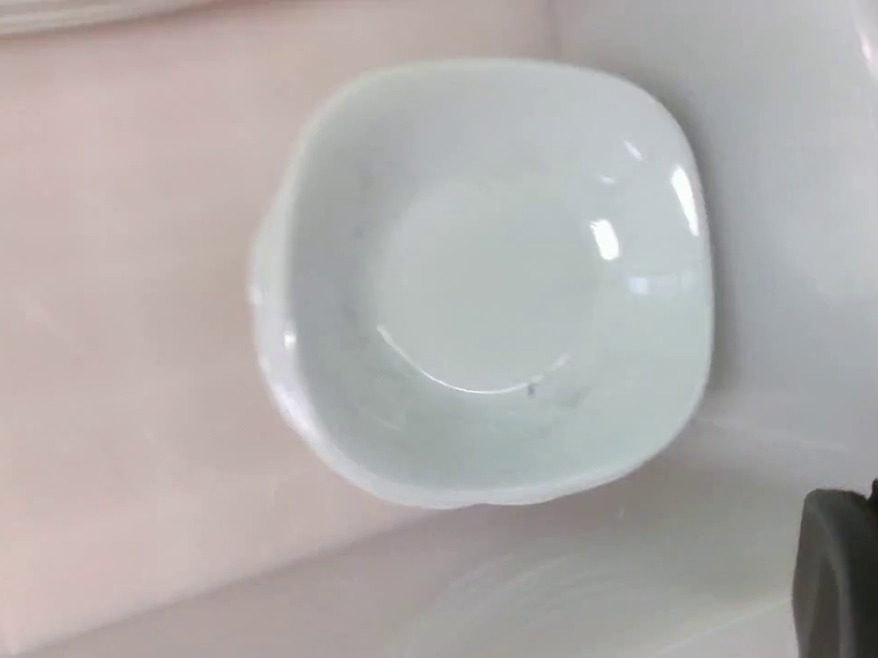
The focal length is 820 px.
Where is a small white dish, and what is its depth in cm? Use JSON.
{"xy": [481, 261], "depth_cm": 27.5}
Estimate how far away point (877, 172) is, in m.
0.197
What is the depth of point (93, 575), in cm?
26.7
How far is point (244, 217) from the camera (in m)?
0.285
